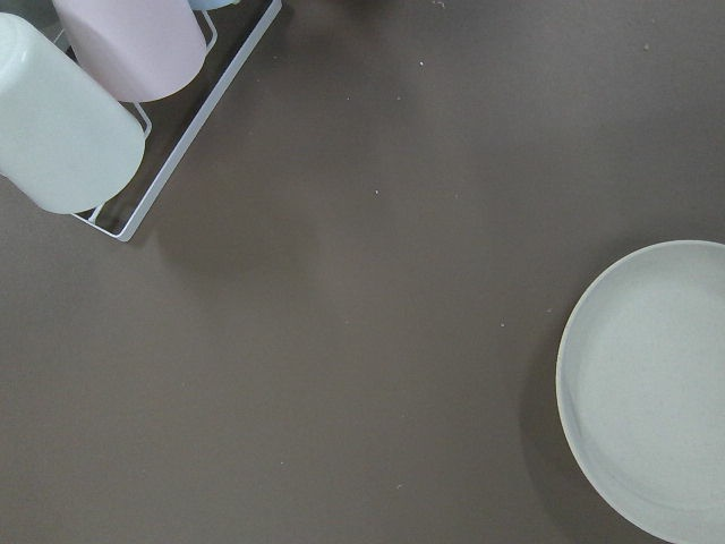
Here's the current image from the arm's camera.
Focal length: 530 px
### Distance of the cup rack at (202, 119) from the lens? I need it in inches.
Approximately 15.7 in

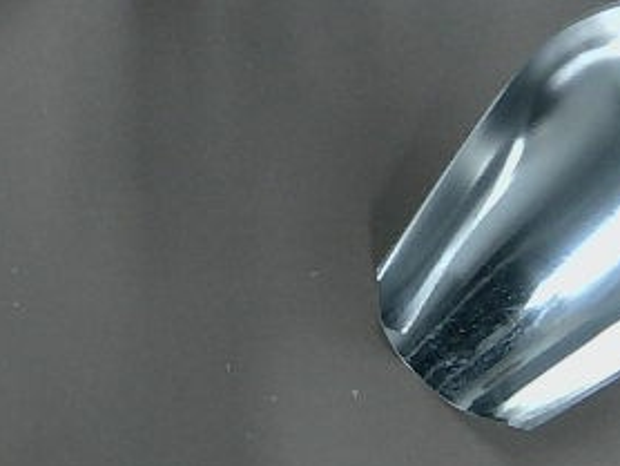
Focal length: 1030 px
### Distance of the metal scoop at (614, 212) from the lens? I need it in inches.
Approximately 13.2 in

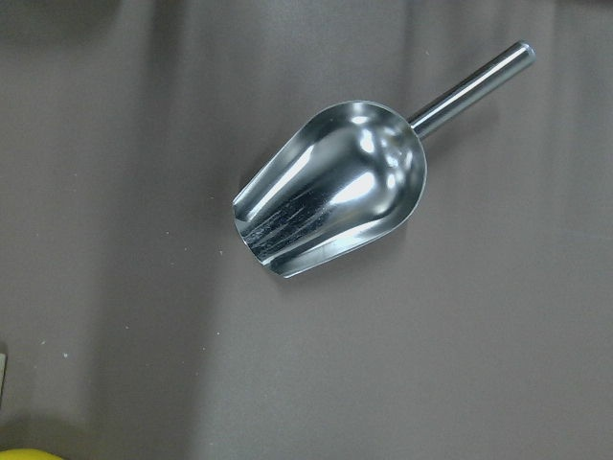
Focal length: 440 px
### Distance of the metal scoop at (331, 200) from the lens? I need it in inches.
Approximately 12.8 in

